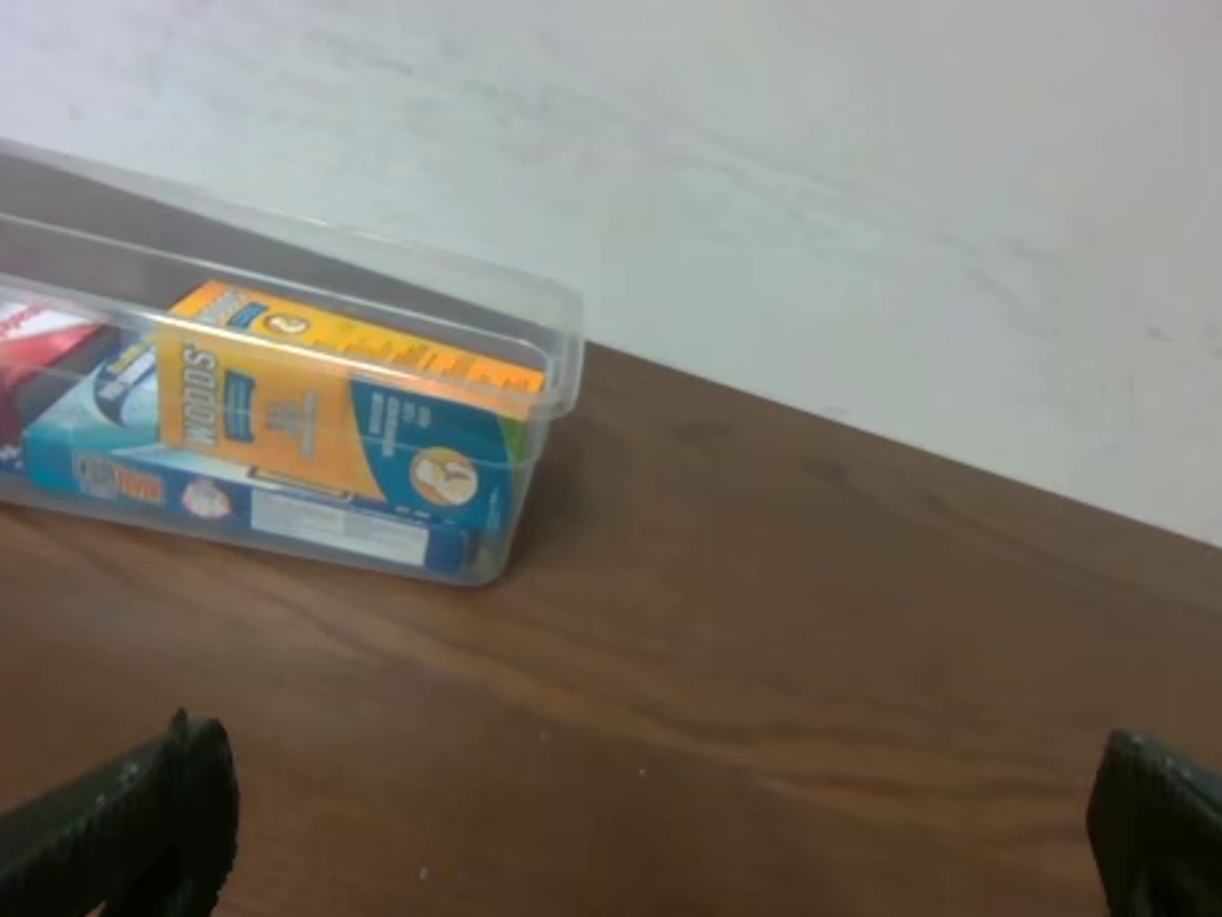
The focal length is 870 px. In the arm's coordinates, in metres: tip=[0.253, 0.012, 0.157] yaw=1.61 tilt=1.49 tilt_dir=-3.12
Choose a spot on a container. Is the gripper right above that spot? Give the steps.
Container: at (118, 348)
Where the gripper would land: below the picture
Offset right in the picture ≈ -0.180 m
Offset up in the picture ≈ 0.217 m
Picture right, in the arm's axes = (cos(yaw), sin(yaw)) = (cos(1.61), sin(1.61)) = (-0.039, 0.999)
Picture up, in the arm's axes = (-sin(yaw), cos(yaw)) = (-0.999, -0.039)
Move = offset right * picture right + offset up * picture up = -0.180 * (-0.039, 0.999) + 0.217 * (-0.999, -0.039) = (-0.210, -0.188) m
New position = tip + move = (0.253, 0.012) + (-0.210, -0.188) = (0.043, -0.176) m
Distance to move = sqrt((-0.210)^2 + (-0.188)^2) = 0.282 m
Lined up (within 0.02 m)? 0.282 >= 0.02, so no
